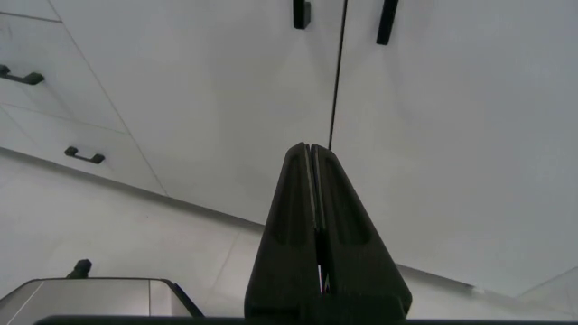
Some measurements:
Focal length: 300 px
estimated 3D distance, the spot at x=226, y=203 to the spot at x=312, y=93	41 centimetres.
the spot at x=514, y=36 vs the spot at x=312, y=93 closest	The spot at x=514, y=36.
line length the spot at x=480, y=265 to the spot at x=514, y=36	49 centimetres.
